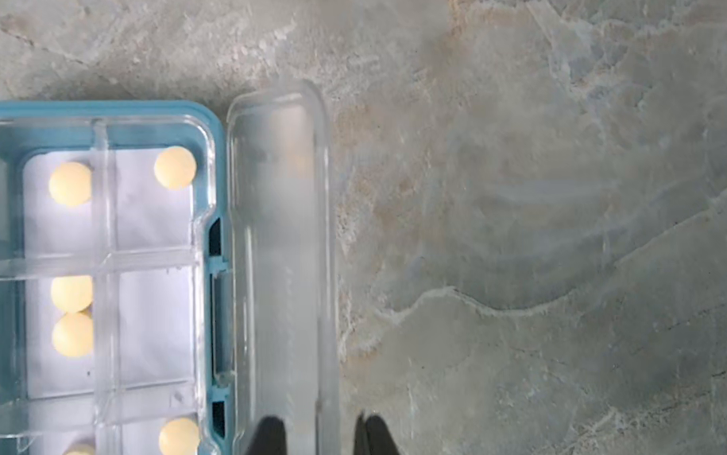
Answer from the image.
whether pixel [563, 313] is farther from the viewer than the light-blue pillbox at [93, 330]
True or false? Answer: True.
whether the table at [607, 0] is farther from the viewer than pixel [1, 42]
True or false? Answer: True.
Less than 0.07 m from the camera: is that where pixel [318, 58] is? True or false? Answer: False.
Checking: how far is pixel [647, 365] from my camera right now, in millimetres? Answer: 230
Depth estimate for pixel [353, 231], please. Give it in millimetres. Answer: 178
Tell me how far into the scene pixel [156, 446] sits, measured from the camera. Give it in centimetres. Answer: 16.0
